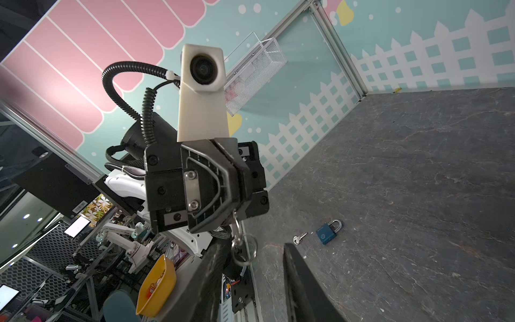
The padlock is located 39.3 centimeters from the end effector's fingertips.
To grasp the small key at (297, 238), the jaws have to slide right.
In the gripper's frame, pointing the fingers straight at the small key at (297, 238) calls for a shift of 12.4 centimeters right and 31.9 centimeters down.
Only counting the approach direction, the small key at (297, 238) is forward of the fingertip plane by 27.4 centimeters.
